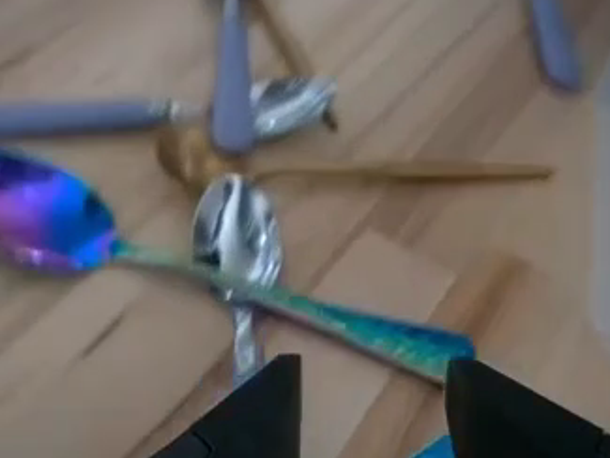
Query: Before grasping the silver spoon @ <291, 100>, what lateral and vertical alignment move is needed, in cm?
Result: 2.6 centimeters to the left and 4.0 centimeters up
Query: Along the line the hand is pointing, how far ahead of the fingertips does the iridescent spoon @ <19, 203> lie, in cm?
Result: 11.0 centimeters
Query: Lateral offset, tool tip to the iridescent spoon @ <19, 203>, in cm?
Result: 11.7 centimeters to the left
